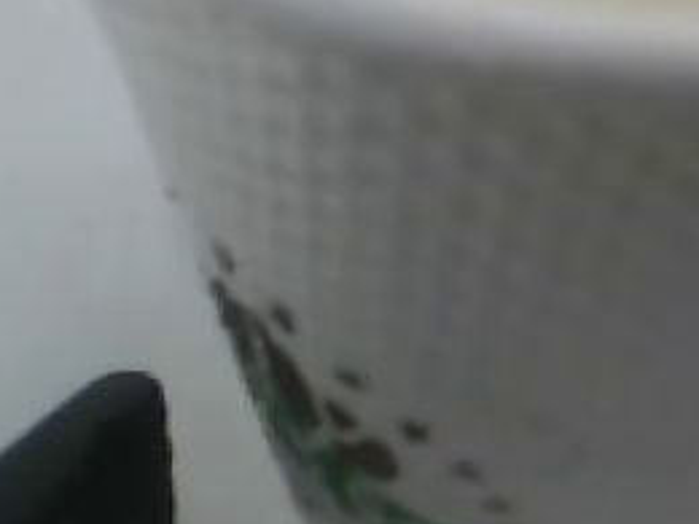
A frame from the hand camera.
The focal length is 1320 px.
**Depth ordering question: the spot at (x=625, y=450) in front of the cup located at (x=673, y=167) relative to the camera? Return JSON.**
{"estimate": false}

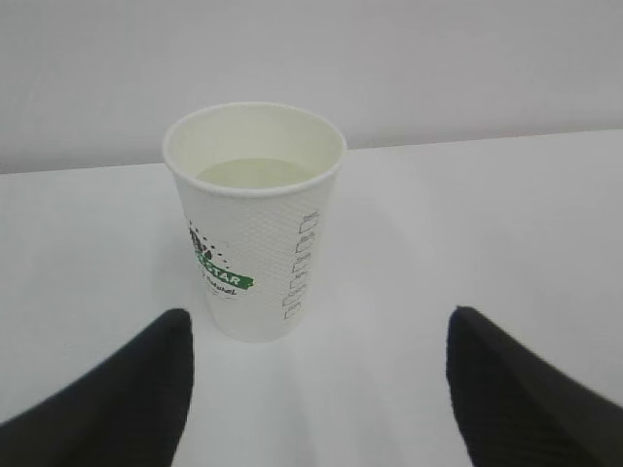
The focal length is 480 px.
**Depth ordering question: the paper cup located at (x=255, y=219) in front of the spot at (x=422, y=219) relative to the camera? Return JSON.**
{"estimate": true}

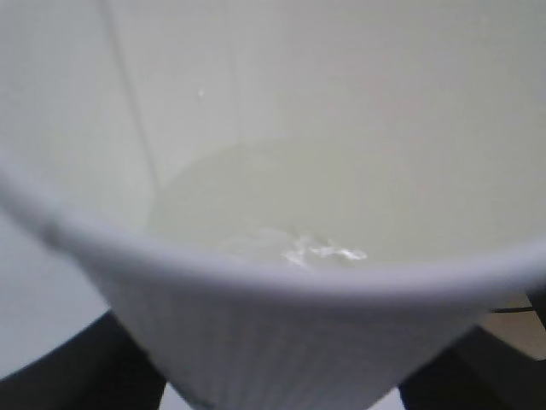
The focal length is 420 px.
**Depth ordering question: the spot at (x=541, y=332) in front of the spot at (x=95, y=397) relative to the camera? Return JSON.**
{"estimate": false}

